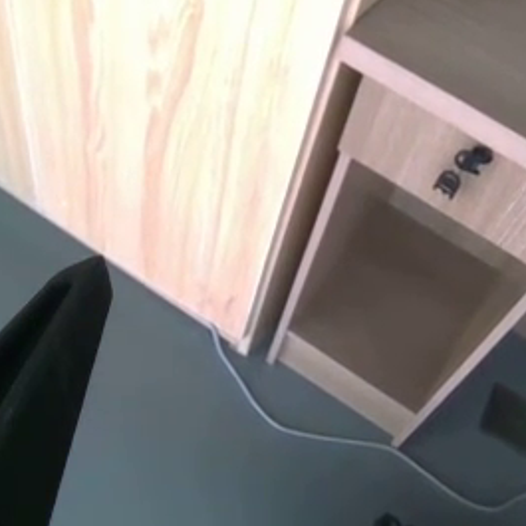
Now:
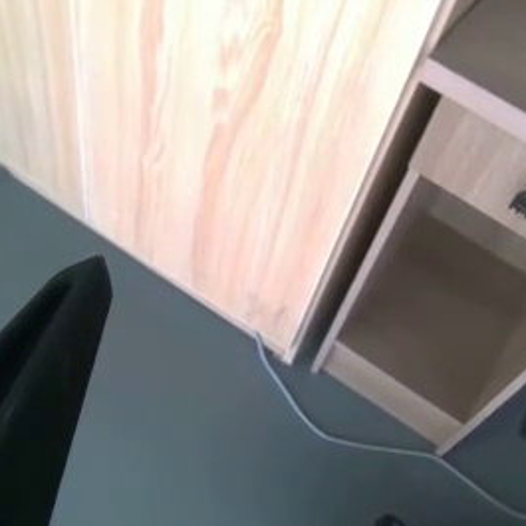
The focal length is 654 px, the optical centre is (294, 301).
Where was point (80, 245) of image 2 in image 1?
[35, 235]
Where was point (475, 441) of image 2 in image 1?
[434, 433]
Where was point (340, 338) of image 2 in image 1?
[291, 327]
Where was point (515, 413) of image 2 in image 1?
[474, 405]
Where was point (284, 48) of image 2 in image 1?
[208, 29]
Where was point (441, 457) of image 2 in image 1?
[397, 448]
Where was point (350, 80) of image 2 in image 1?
[273, 60]
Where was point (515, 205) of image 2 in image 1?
[439, 185]
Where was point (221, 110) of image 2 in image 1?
[154, 94]
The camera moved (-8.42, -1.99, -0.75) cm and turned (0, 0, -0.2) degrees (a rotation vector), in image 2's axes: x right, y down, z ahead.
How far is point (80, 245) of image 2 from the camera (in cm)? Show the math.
In image 1: (35, 235)
Lens distortion: small
With the camera's turn undone = (35, 235) rotated by (0, 0, 0.2) degrees = (35, 234)
Disparity in x = 35 - 80 = -45 px
Pixels from centre = 35 - 294 = -259 px
Depth = (focal length * move right - pixels from centre * move ahead) / disparity = (654 * (-8.42) - (-259) * (-0.75)) / (-45) = (-5506.68 - 194.25) / (-45) = -5700.93 / (-45) = 126.7 cm
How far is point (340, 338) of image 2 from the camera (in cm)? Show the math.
In image 1: (291, 327)
Lens distortion: small
With the camera's turn undone = (291, 327) rotated by (0, 0, 0.2) degrees = (291, 327)
Disparity in x = 291 - 340 = -49 px
Pixels from centre = 291 - 294 = -3 px
Depth = (focal length * move right - pixels from centre * move ahead) / disparity = (654 * (-8.42) - (-3) * (-0.75)) / (-49) = (-5506.68 - 2.25) / (-49) = -5508.93 / (-49) = 112.4 cm
